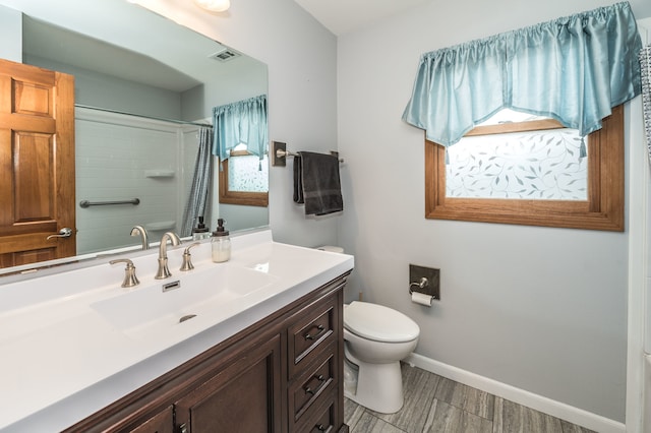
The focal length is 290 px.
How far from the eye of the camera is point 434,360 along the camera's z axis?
74.6 inches

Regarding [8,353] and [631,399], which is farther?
[631,399]

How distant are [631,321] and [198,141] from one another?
2.16 meters

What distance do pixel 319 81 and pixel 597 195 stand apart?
5.56 ft

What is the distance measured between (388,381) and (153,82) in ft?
5.95

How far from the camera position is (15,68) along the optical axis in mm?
824

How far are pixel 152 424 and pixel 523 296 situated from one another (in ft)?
5.79

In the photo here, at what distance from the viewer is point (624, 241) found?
136cm

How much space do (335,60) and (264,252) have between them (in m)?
1.56

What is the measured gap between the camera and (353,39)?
2078mm

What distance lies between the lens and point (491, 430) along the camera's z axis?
145 centimetres

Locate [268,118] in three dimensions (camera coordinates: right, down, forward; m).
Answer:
(-0.32, -0.54, 1.60)

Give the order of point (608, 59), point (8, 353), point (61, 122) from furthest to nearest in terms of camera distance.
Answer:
point (608, 59) > point (61, 122) > point (8, 353)

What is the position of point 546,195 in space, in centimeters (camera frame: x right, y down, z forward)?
(116, -11, 153)

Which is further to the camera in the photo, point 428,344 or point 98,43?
point 428,344

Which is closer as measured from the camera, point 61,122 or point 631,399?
point 61,122

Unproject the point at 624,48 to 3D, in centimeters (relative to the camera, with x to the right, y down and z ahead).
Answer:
(132, -75, 129)

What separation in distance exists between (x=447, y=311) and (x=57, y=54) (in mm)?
2157

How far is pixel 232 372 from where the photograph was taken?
2.51 feet

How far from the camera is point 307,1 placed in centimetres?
176

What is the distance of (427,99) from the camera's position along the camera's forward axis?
1.76 metres

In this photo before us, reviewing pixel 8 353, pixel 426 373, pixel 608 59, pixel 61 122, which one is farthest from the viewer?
pixel 426 373

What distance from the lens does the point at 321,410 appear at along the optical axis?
1.15 metres
